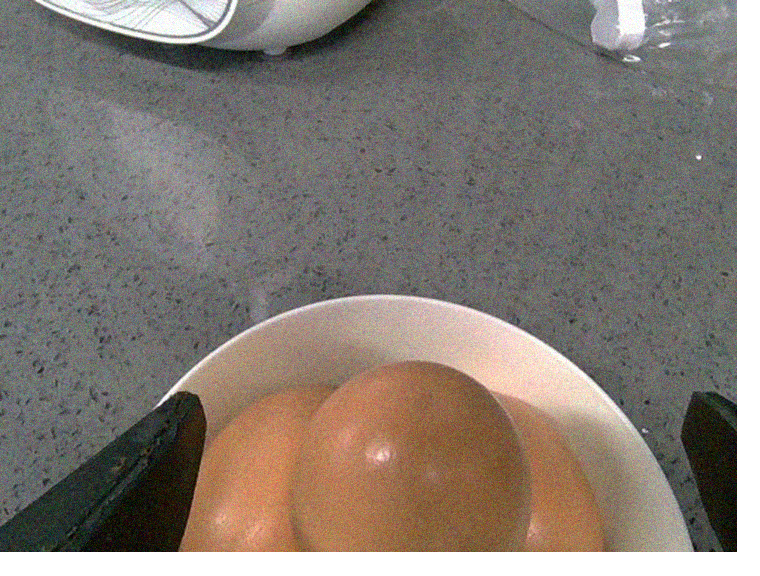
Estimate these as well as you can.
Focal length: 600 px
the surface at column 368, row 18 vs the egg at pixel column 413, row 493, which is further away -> the surface at column 368, row 18
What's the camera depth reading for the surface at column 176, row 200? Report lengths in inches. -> 9.5 inches
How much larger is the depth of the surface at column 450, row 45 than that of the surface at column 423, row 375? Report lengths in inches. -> 9.5 inches
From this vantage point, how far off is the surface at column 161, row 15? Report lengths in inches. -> 10.5 inches
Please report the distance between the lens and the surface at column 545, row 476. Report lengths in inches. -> 5.1 inches
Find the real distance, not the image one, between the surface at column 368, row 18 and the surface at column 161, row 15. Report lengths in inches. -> 5.1 inches
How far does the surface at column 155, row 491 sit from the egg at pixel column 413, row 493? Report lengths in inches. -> 1.5 inches
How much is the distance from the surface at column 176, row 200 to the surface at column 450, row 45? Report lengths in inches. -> 7.3 inches
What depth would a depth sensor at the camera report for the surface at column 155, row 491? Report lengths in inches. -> 3.3 inches
